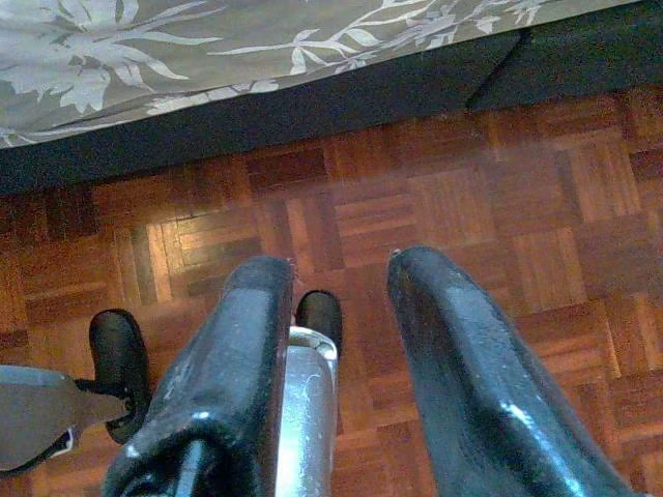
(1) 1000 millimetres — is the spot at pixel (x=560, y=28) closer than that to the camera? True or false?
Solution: True.
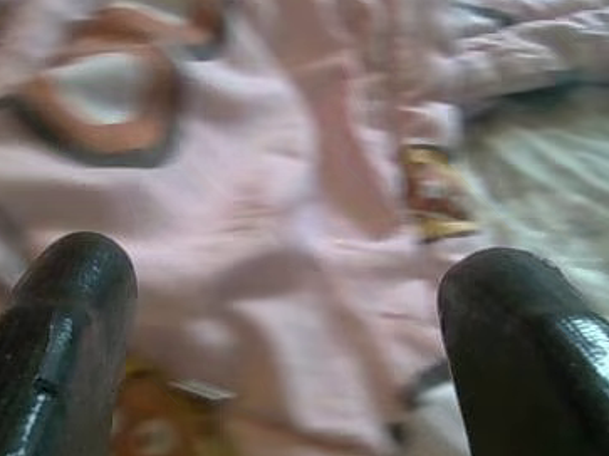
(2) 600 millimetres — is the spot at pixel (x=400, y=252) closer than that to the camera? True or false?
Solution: True.
